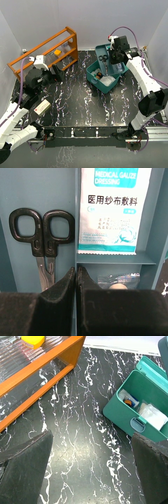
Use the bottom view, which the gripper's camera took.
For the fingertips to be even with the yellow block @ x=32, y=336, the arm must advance 28 centimeters.
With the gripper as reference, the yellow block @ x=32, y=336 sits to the left.
